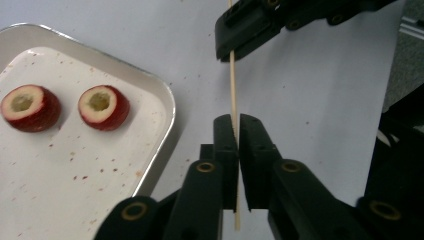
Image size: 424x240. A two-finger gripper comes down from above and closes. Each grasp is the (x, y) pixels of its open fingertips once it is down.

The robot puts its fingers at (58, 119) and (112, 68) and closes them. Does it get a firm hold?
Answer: No

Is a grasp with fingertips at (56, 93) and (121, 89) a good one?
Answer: No

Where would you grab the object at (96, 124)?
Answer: [[81, 140], [135, 86]]

